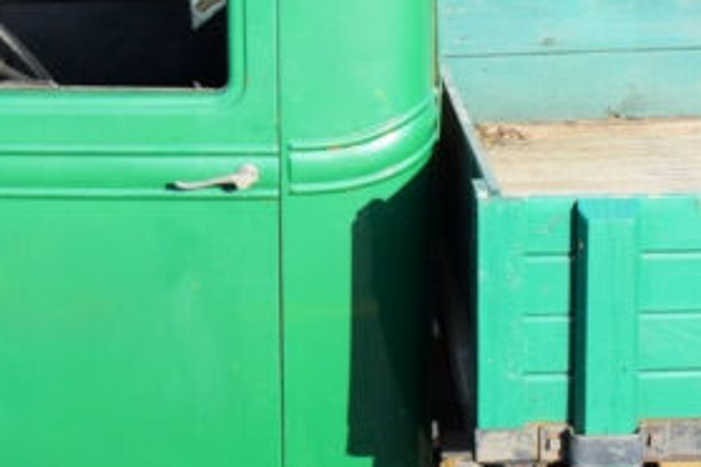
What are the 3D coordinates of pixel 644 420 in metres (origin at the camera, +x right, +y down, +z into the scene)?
(0.53, 0.34, 3.07)

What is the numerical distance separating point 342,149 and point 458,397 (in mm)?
604

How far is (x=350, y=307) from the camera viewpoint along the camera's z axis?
10.8ft

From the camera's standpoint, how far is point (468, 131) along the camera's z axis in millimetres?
3359

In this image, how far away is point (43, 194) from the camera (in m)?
3.24

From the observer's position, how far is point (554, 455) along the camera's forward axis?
306cm

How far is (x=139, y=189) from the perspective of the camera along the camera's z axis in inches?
127

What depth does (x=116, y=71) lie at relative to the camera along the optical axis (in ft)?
14.4

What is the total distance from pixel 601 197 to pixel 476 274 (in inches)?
10.1

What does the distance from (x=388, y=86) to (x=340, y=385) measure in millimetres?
588

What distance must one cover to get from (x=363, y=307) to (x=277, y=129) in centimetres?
39

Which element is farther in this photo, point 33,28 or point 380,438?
point 33,28

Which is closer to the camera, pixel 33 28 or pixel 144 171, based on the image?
pixel 144 171

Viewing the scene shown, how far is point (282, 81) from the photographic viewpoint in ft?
10.5

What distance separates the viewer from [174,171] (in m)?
3.21

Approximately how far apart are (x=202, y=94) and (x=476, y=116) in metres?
1.43

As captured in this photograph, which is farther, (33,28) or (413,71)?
(33,28)

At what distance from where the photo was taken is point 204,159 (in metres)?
3.22

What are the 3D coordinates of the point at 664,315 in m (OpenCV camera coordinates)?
(0.55, 0.14, 3.02)

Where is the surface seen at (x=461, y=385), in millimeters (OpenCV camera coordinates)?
(207, 284, 3200)

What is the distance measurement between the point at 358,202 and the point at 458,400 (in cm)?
52
